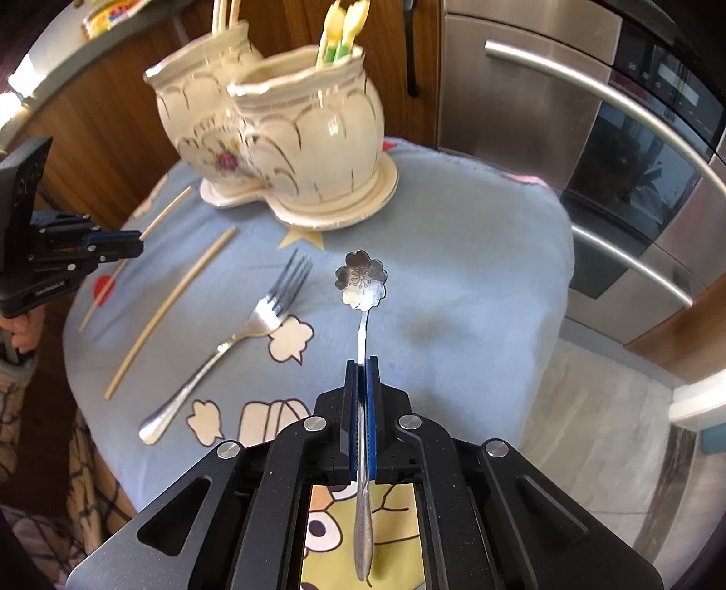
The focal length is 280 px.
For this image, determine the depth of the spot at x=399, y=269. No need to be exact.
18 cm.
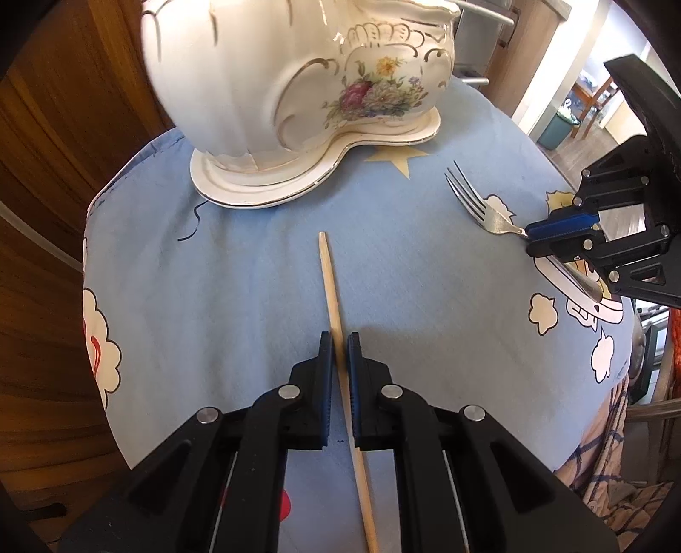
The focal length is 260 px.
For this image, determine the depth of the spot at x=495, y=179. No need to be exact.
17 cm.
